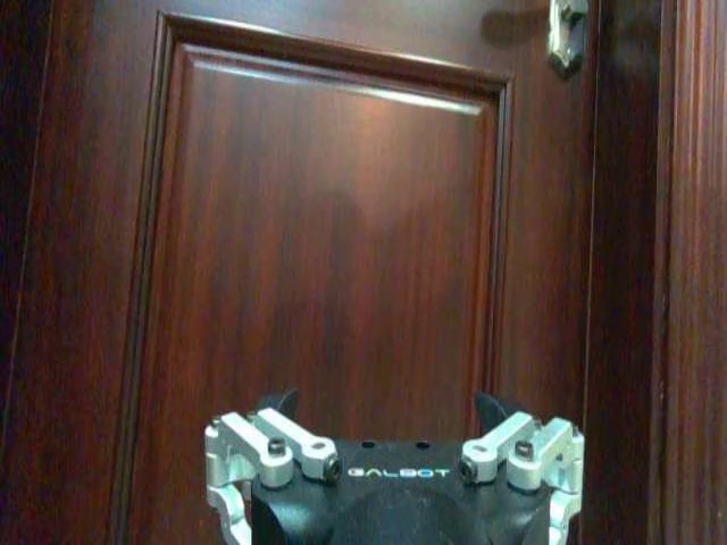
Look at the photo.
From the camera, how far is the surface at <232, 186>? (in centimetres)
Approximately 44.6 cm
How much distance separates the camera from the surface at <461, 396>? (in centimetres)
Approximately 46.2 cm
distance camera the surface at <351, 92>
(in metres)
Approximately 0.468 m
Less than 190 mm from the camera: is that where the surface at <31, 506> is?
No
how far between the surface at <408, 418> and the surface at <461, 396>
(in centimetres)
Approximately 7.0 cm
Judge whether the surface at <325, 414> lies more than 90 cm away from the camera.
No
